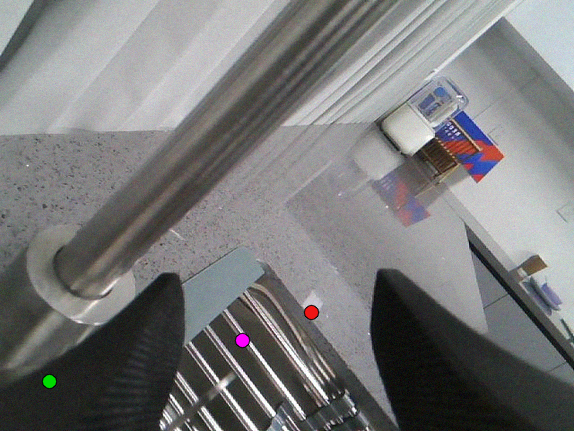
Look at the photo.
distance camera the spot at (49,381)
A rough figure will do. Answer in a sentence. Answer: Its depth is about 7 centimeters.
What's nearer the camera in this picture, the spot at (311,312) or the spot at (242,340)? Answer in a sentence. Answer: That's the spot at (242,340).
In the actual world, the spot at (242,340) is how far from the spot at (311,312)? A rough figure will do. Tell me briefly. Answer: Roughly 11 centimeters in a straight line.
